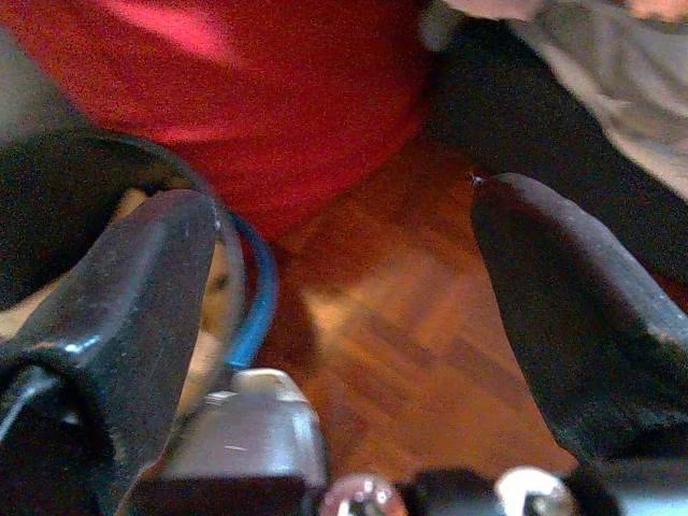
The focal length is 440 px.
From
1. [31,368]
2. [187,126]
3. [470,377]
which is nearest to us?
[31,368]

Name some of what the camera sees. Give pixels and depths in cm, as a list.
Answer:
- floor (398, 323): 59.5 cm

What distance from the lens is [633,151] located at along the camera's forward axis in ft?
1.429

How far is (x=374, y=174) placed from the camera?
63.9 centimetres

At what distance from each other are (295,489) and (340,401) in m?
0.546

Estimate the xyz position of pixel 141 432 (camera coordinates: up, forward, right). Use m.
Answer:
(-0.027, 0.067, -0.031)

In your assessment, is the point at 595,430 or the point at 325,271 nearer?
the point at 595,430

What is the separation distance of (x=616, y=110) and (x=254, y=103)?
342mm

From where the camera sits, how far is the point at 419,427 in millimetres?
562

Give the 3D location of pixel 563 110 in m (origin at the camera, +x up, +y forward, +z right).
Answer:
(0.151, 0.443, 0.226)

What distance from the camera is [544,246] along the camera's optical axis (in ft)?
0.234

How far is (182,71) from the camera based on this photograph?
1.109ft

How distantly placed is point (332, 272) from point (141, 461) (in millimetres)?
547

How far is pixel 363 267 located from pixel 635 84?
368 millimetres

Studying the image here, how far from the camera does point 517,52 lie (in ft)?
1.386

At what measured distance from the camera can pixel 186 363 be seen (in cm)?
8.3

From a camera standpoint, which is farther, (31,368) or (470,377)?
(470,377)

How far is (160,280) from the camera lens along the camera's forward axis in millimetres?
68
